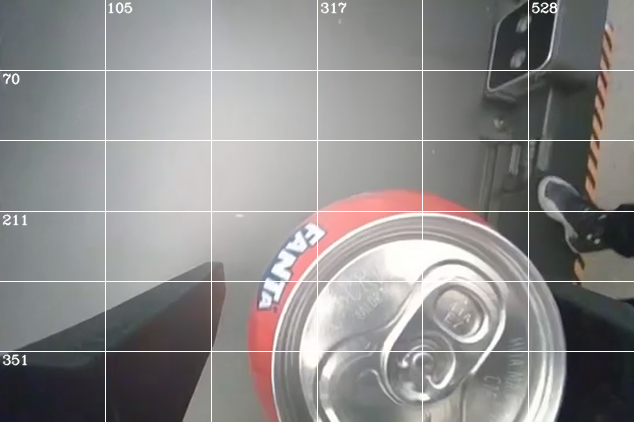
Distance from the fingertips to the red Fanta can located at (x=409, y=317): 4.2 cm.
